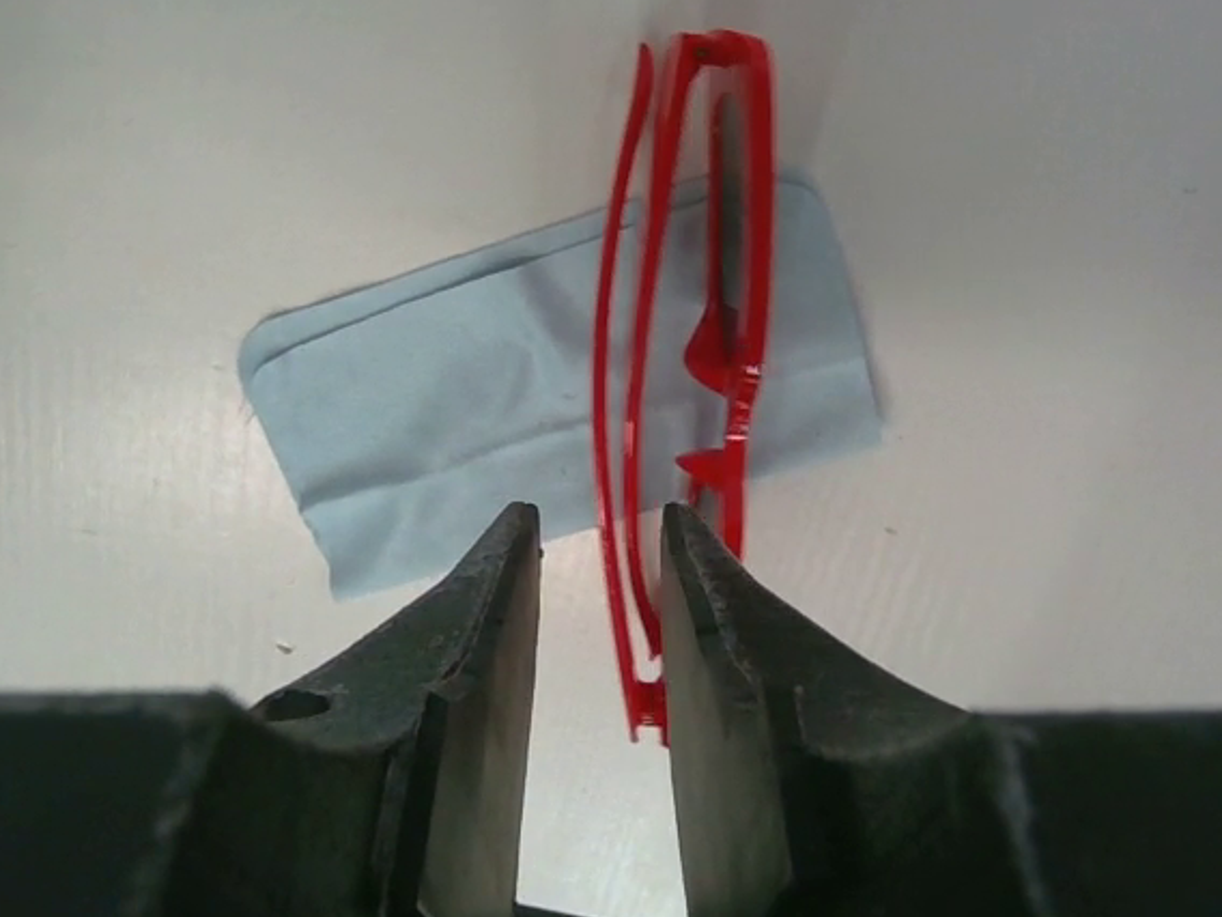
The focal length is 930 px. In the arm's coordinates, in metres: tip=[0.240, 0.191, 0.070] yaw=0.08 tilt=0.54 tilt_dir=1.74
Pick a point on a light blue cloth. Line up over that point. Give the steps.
Light blue cloth: pixel (416, 379)
Spot straight below the gripper: (614, 394)
Gap right in the image ≈ -0.045 m
Gap up in the image ≈ 0.003 m
Image right, in the arm's axes = (cos(yaw), sin(yaw)) = (cos(0.08), sin(0.08)) = (0.997, 0.080)
Image up, in the arm's axes = (-sin(yaw), cos(yaw)) = (-0.080, 0.997)
Move = gap right × image right + gap up × image up = -0.045 × (0.997, 0.080) + 0.003 × (-0.080, 0.997) = (-0.045, -0.001) m
Target = tip + move = (0.240, 0.191) + (-0.045, -0.001) = (0.195, 0.190) m
Length of the move = √((-0.045)² + (-0.001)²) = 0.045 m
Lined up before moving (within 0.02 m)? 0.045 ≥ 0.02, so no
